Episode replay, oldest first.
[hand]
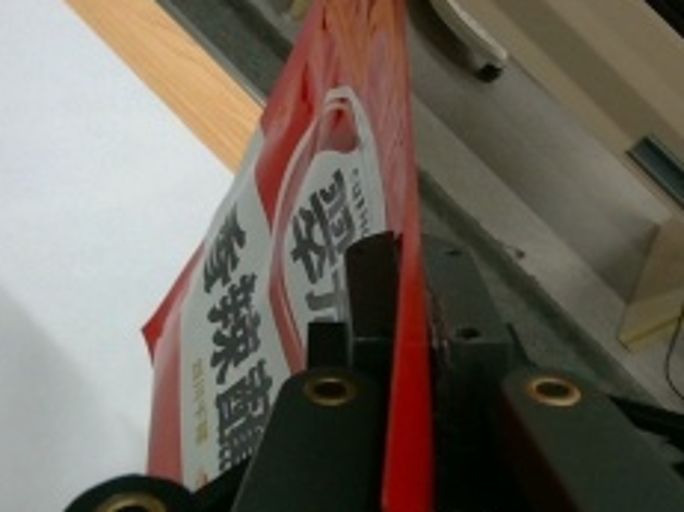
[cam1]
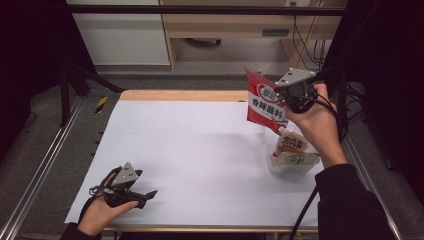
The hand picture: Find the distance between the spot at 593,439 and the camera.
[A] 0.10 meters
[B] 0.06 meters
B
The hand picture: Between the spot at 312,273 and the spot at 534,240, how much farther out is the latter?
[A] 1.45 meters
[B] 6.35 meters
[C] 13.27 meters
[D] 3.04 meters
A
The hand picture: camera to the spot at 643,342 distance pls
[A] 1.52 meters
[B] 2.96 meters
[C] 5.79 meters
A
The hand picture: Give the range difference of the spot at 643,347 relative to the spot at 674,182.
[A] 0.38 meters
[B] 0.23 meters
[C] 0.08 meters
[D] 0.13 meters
B
